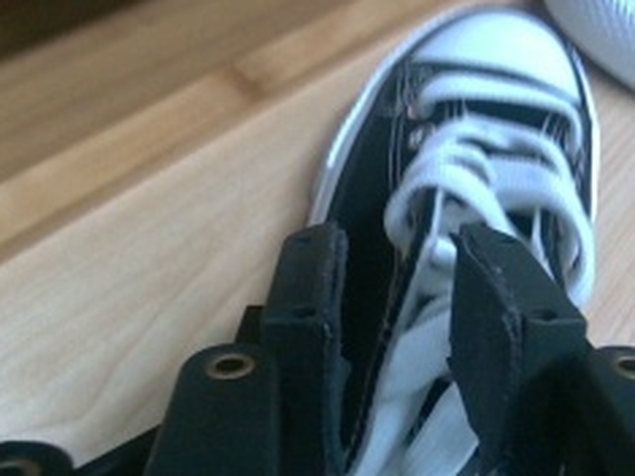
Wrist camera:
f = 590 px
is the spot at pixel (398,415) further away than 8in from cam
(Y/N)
N
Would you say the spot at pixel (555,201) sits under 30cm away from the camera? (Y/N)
Y
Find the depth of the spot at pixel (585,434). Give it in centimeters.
Roughly 6.8cm.
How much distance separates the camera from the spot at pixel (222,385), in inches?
The depth is 2.7in.
